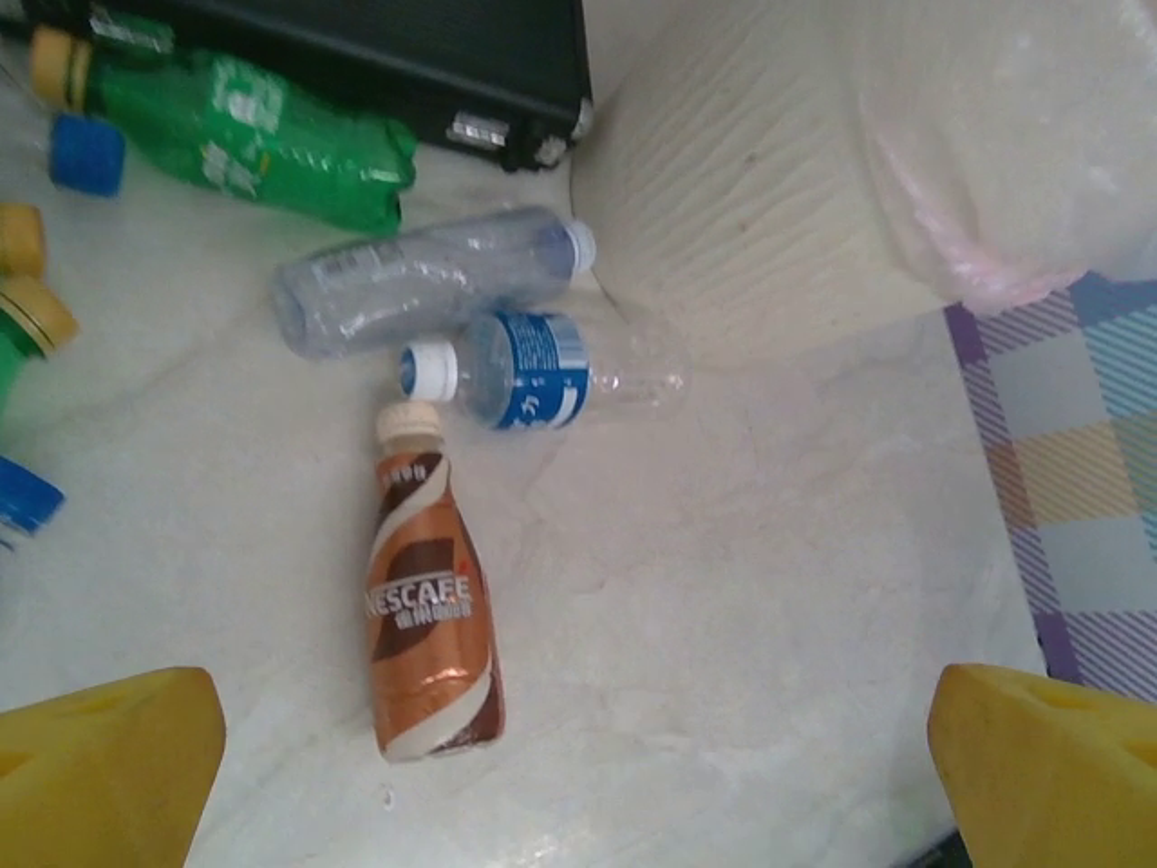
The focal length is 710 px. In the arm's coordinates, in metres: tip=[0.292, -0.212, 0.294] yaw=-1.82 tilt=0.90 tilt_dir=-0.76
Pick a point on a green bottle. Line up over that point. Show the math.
Green bottle: at (214, 118)
Going straight down, the gripper lands at: (249, 668)
Error right in the image ≈ -0.051 m
Error up in the image ≈ 0.229 m
Image right, in the arm's axes = (cos(yaw), sin(yaw)) = (cos(-1.82), sin(-1.82)) = (-0.247, -0.969)
Image up, in the arm's axes = (-sin(yaw), cos(yaw)) = (0.969, -0.247)
Move = error right · image right + error up · image up = -0.051 · (-0.247, -0.969) + 0.229 · (0.969, -0.247) = (0.234, -0.007) m
Target = tip + move = (0.292, -0.212) + (0.234, -0.007) = (0.526, -0.219) m
Distance to move = √(0.234² + (-0.007)²) = 0.234 m
Already lined up (within 0.02 m)? 0.234 ≥ 0.02, so no
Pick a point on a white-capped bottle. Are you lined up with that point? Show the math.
White-capped bottle: at (597, 360)
Going straight down, the gripper lands at: (249, 668)
Error right in the image ≈ 0.144 m
Error up in the image ≈ 0.154 m
Image right, in the arm's axes = (cos(yaw), sin(yaw)) = (cos(-1.82), sin(-1.82)) = (-0.247, -0.969)
Image up, in the arm's axes = (-sin(yaw), cos(yaw)) = (0.969, -0.247)
Move = error right · image right + error up · image up = 0.144 · (-0.247, -0.969) + 0.154 · (0.969, -0.247) = (0.114, -0.178) m
Target = tip + move = (0.292, -0.212) + (0.114, -0.178) = (0.406, -0.390) m
Distance to move = √(0.114² + (-0.178)²) = 0.211 m
Lined up (within 0.02 m)? 0.211 ≥ 0.02, so no
